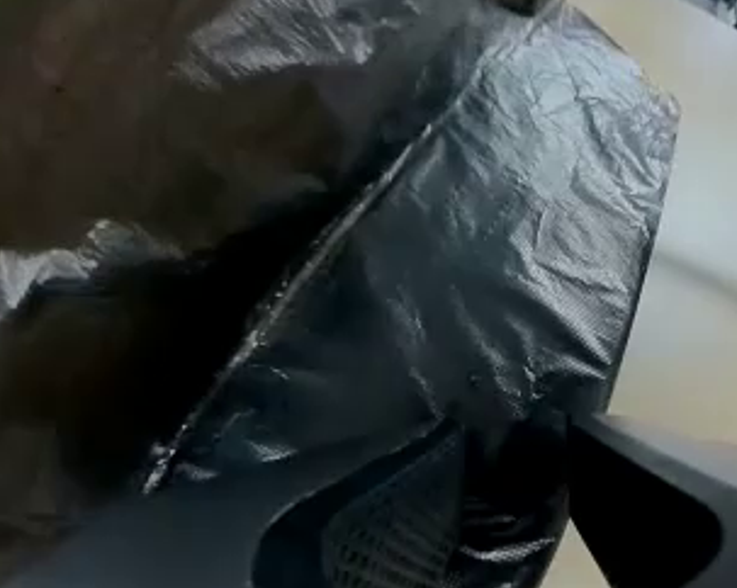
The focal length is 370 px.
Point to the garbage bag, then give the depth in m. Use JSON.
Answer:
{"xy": [451, 229], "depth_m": 0.125}

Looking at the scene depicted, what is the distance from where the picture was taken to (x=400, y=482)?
7.6cm

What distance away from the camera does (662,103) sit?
14.8cm

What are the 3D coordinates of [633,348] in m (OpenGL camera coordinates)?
(0.089, -0.023, -0.106)

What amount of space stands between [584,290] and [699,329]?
56mm

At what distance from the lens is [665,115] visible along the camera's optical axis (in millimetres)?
143

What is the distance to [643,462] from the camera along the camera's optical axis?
0.057 metres

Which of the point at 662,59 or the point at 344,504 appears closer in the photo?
the point at 344,504

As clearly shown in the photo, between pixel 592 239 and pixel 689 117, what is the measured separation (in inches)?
5.81

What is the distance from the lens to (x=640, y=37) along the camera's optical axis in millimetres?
189

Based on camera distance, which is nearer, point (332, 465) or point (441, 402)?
point (332, 465)

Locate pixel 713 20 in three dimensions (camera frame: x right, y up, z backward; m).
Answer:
(0.347, 0.300, -0.206)

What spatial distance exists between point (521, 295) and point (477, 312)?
0.016 metres

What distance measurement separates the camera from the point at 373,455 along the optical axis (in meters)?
0.079

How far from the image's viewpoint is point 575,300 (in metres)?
0.113

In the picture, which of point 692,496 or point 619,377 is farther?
point 619,377

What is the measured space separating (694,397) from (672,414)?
1.3 cm

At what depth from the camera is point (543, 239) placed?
0.119 metres
